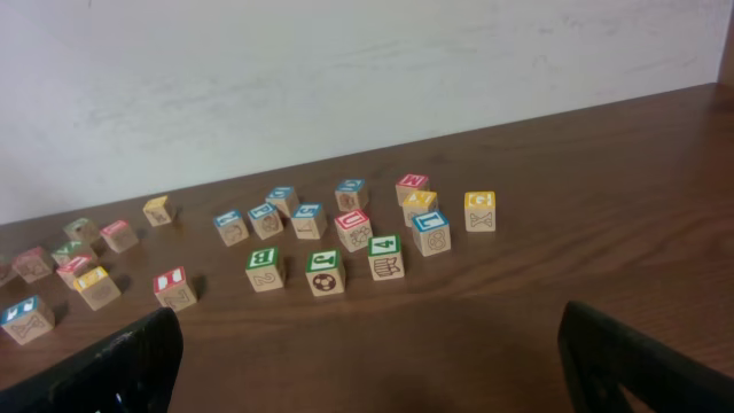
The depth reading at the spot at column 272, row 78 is 56.1 cm.
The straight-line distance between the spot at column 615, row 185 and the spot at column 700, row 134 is 17.3 cm.
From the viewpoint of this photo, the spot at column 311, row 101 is 58.1 cm away.
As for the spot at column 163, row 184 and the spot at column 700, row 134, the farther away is the spot at column 163, row 184.
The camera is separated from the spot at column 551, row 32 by 55.4 cm.
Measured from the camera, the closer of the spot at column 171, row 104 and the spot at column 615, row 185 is the spot at column 615, row 185.
